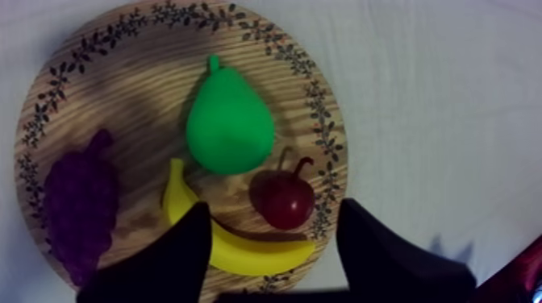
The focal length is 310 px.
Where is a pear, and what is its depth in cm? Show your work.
Position in the image: (230, 129)
Edges: (215, 173), (247, 84)
Apparent size = sqrt((247 - 215)**2 + (173 - 84)**2) = 95 px
Actual size ~ 7.5 cm
Distance from the camera = focal length * actual size / apparent size = 310 * 7.5 / 95 = 24.5 cm
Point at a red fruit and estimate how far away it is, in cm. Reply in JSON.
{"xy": [283, 197], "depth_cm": 27.1}
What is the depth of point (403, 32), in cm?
33.6
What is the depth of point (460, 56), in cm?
37.2
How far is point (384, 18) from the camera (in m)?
0.325
